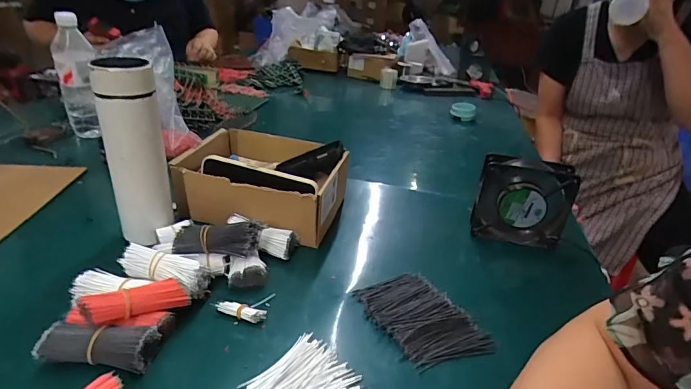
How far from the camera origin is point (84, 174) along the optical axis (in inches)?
25.91

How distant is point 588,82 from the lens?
1.146 metres

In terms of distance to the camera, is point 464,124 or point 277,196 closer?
point 277,196

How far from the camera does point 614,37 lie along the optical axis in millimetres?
1216

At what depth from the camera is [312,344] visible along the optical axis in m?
0.396

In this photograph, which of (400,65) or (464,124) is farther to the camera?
(400,65)

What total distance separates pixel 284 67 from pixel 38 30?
65.6 cm

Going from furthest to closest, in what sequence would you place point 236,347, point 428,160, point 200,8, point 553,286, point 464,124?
point 200,8 > point 464,124 > point 428,160 > point 553,286 > point 236,347

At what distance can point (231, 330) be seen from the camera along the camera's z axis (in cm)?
41.2

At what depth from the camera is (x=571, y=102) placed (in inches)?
47.74

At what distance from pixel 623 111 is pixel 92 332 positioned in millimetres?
1311

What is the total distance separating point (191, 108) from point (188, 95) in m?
0.055

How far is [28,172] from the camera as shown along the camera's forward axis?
0.622 metres

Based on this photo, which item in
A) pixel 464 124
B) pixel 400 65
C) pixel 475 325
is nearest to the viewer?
pixel 475 325

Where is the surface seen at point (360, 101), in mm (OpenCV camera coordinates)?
(56, -344, 1495)

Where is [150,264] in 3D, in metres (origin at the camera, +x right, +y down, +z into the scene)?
(-0.206, 0.074, 0.427)

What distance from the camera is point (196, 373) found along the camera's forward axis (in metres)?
0.365

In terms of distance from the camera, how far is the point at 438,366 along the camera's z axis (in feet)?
1.285

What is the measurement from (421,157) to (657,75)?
2.429ft

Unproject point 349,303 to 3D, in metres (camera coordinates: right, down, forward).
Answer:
(0.005, 0.122, 0.454)

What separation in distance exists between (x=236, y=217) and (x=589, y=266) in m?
0.508

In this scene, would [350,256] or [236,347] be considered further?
[350,256]

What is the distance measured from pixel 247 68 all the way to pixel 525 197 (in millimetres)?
1053
